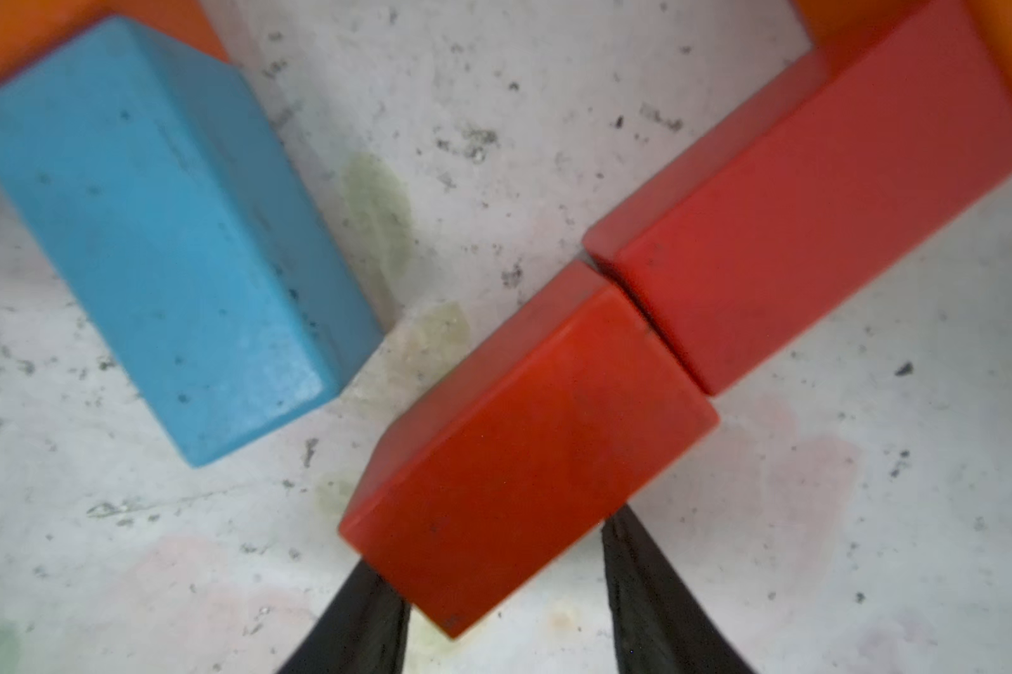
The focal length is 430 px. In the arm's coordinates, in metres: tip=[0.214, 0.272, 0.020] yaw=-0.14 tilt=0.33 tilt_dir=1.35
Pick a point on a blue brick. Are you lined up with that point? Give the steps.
Blue brick: at (129, 147)
Where the gripper would land: (508, 531)
Gap right in the picture ~ -0.055 m
Gap up in the picture ~ 0.072 m
Picture right, in the arm's axes = (cos(yaw), sin(yaw)) = (cos(-0.14), sin(-0.14)) = (0.990, -0.140)
Picture up, in the arm's axes = (-sin(yaw), cos(yaw)) = (0.140, 0.990)
Move = gap right * picture right + gap up * picture up = -0.055 * (0.990, -0.140) + 0.072 * (0.140, 0.990) = (-0.044, 0.079) m
Goal = tip + move = (0.214, 0.272) + (-0.044, 0.079) = (0.170, 0.351) m
Distance to move = sqrt((-0.044)**2 + 0.079**2) = 0.090 m
Lined up (within 0.02 m)? 0.090 >= 0.02, so no
